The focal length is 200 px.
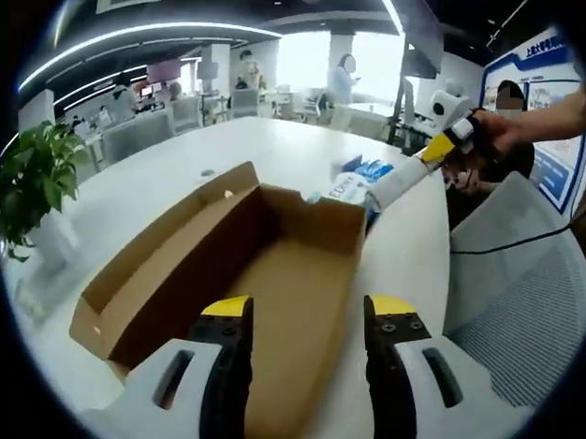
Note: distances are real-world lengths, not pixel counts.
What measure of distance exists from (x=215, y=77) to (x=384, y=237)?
157.72 inches

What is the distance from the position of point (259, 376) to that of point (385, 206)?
0.725 feet

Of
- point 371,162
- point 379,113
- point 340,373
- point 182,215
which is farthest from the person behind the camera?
point 379,113

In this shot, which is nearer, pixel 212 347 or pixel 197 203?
pixel 212 347

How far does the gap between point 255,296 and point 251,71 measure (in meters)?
3.44

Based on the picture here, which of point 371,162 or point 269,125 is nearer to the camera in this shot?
point 371,162

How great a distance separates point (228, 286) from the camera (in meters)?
0.24

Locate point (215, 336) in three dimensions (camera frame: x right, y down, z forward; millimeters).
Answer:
(-32, 48, 67)

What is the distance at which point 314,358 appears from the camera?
0.567ft

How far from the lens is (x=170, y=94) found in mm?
2106

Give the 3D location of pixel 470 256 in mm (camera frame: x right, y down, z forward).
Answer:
(325, 72, 252)

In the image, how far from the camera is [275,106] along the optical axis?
12.569 ft

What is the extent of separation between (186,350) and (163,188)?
0.51m

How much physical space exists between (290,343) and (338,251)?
0.490 feet

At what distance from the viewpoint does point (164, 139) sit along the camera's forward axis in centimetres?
86.7

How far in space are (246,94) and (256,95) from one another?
14.6 centimetres

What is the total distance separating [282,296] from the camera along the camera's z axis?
0.774 ft

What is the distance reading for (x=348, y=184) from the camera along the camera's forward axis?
0.33m

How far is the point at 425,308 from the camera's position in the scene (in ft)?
0.69

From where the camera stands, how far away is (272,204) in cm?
28.4

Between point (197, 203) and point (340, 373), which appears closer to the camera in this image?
point (340, 373)

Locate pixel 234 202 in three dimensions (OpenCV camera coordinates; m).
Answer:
(-0.076, -0.021, 0.248)

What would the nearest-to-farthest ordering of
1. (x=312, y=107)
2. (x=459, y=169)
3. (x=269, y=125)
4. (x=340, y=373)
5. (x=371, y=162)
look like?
(x=340, y=373) < (x=459, y=169) < (x=371, y=162) < (x=269, y=125) < (x=312, y=107)
